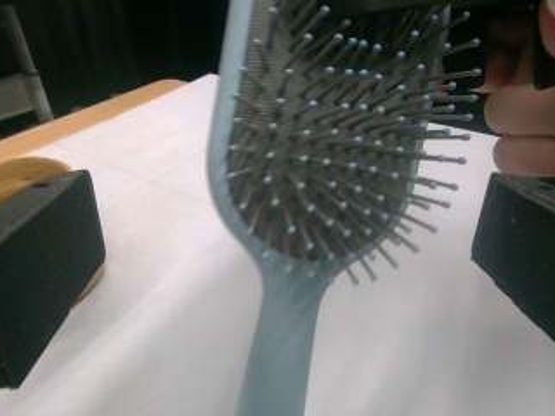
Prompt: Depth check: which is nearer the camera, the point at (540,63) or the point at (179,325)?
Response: the point at (540,63)

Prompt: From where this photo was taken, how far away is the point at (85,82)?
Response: ~1.93 m

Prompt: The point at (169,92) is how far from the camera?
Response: ~0.59 m

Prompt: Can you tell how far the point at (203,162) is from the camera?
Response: ~0.39 m

